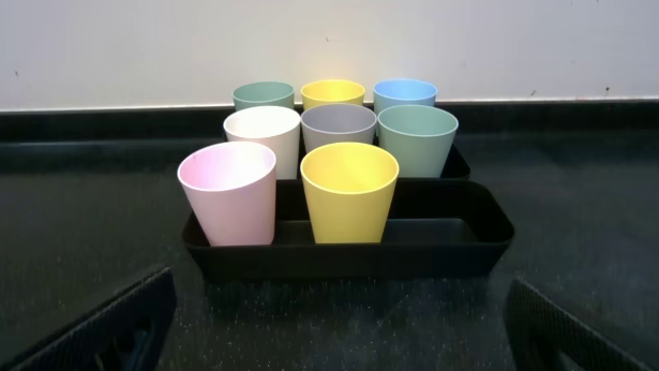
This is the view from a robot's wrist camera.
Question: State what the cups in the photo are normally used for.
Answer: Cups are normally used for holding drinks.

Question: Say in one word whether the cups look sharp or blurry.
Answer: Sharp

Question: how far is it point (98, 133) to the tray near (350, 258)
Answer: About 42 centimeters.

Question: Please tell me whether point (467, 318) or point (117, 164) is farther from the camera.
Answer: Point (117, 164).

Question: Quick one: point (98, 133) nearer the lens than the tray near (350, 258)?
Answer: No.

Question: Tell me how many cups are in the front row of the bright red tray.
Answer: The tray is black, with two cups in front.

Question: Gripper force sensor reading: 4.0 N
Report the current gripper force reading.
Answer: The gripper force sensor reads 4.0 N.

